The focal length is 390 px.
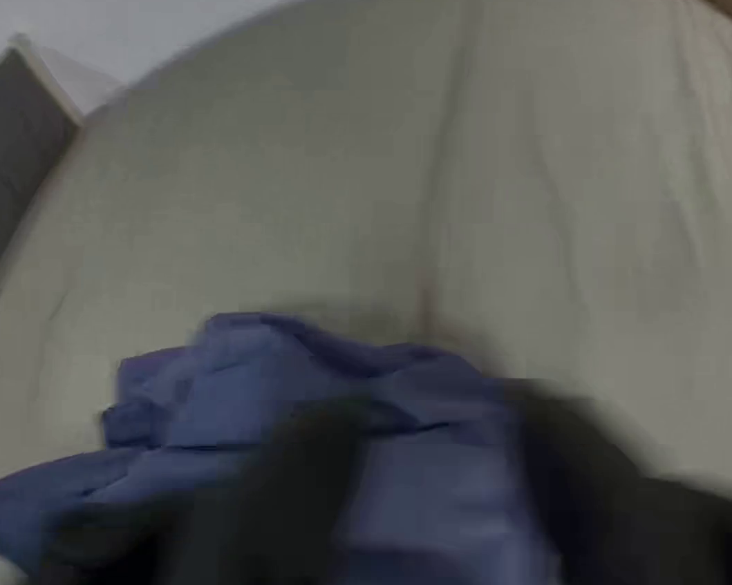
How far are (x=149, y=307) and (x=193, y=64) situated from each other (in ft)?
2.19

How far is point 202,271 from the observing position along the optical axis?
0.34 meters

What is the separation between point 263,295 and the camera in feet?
0.98

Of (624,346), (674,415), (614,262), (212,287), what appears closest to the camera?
(674,415)

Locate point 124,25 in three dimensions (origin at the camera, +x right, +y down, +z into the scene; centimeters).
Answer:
(-66.6, -63.4, 74.0)

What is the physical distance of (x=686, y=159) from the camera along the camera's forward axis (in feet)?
0.67

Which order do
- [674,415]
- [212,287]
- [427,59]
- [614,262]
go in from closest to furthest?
[674,415] < [614,262] < [212,287] < [427,59]

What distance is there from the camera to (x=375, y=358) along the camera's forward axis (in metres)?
0.20

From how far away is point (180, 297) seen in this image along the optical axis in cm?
34.1

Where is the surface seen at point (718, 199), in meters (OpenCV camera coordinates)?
(0.232, -0.053, 0.182)

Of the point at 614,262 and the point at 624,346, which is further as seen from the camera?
the point at 614,262

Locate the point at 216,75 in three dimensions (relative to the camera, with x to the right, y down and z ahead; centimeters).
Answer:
(-29.2, -37.8, 61.8)

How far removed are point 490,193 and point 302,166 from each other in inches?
7.36

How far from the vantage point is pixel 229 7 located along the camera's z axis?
72.2cm

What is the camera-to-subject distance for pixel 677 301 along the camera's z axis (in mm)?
174

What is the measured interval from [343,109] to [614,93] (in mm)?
270

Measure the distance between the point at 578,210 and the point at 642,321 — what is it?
8.7 cm

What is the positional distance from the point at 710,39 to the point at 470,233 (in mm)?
359

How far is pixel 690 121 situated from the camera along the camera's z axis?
0.21m

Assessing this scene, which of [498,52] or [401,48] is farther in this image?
[401,48]

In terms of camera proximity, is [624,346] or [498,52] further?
[498,52]

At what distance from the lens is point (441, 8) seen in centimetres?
43.6

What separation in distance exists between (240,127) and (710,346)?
0.52 metres
